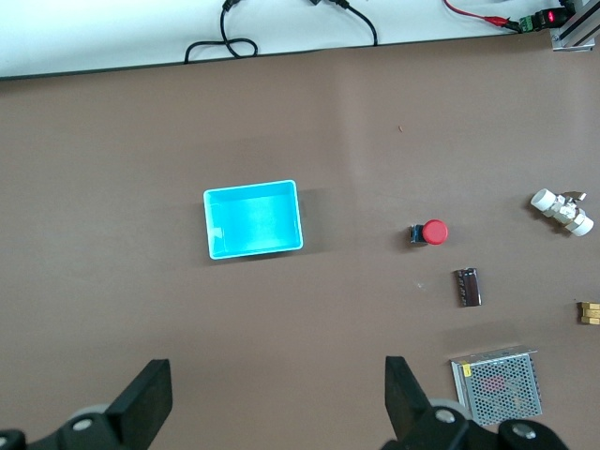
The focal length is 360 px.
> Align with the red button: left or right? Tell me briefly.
Looks like right.
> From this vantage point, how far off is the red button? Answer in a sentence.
The depth is 549 mm.
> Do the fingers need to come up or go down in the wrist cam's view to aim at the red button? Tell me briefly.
Up, as the camera sees it.
